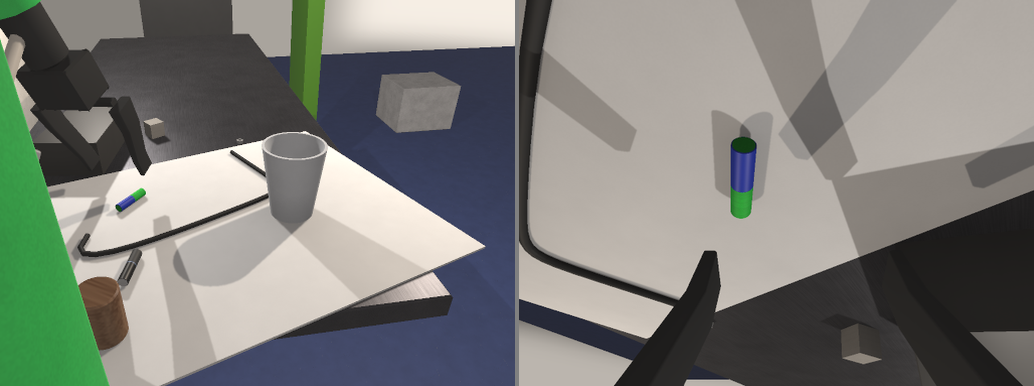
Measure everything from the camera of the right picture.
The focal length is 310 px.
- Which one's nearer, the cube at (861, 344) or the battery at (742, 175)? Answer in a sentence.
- Comparing how far the cube at (861, 344) and the battery at (742, 175) are from the camera, the nearer is the battery.
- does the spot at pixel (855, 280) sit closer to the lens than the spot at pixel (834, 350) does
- yes
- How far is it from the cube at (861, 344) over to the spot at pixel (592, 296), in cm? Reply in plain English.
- Straight-line distance, the cube at (861, 344) to the spot at pixel (592, 296): 24.7 centimetres.
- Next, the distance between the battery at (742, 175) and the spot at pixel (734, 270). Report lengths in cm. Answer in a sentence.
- A straight line from the battery at (742, 175) to the spot at pixel (734, 270) would be 10.9 centimetres long.
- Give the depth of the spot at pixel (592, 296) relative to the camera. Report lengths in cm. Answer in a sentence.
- From the lens, the spot at pixel (592, 296) is about 28.8 centimetres away.
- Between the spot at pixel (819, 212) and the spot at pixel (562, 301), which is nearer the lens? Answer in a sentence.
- Of the spot at pixel (562, 301) and the spot at pixel (819, 212), the camera is closer to the spot at pixel (819, 212).
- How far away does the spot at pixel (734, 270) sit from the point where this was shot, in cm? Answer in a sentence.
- The estimated depth of the spot at pixel (734, 270) from the camera is 21.9 centimetres.
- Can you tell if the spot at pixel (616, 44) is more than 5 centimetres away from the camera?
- yes
